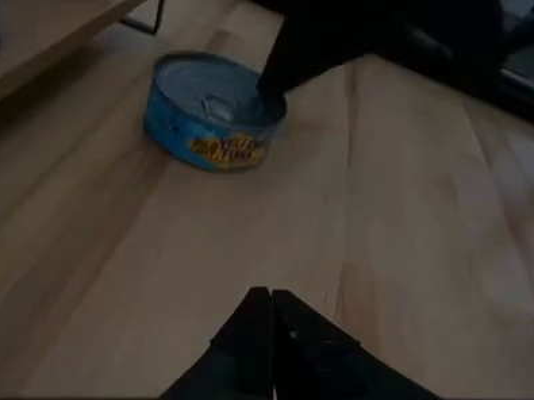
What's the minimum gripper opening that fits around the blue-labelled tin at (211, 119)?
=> 7.6 cm
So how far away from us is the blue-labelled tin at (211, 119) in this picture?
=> 24.2 cm
